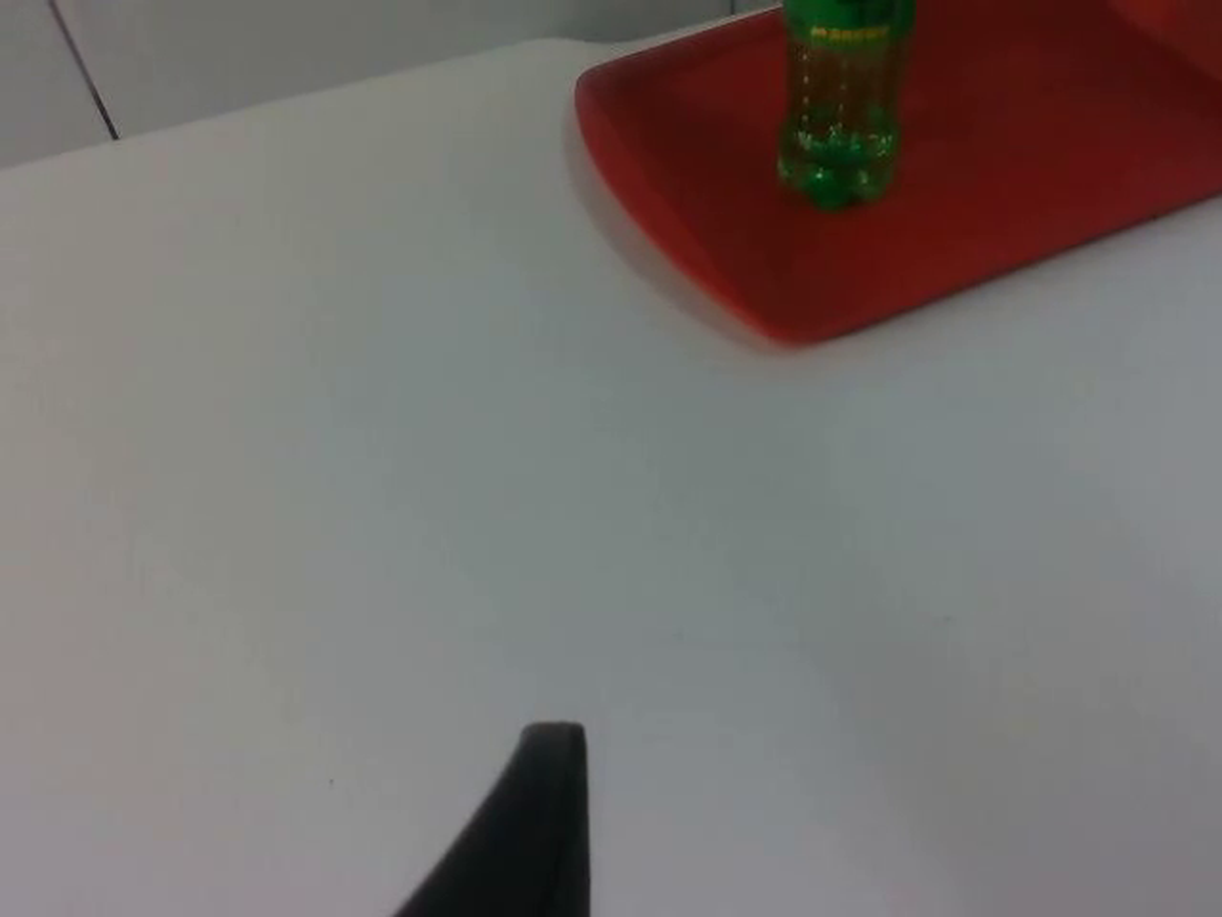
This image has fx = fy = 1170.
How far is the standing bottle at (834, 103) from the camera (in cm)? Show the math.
Actual size ≈ 5.3 cm
Edge pixels: (789, 101), (898, 106)
Apparent size = √((898 - 789)² + (106 - 101)²) = 109 px
Depth = focal length · actual size / apparent size = 1170 · 5.3 / 109 = 56.9 cm
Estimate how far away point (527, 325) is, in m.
0.580
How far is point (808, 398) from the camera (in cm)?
53.6
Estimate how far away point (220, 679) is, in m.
0.462
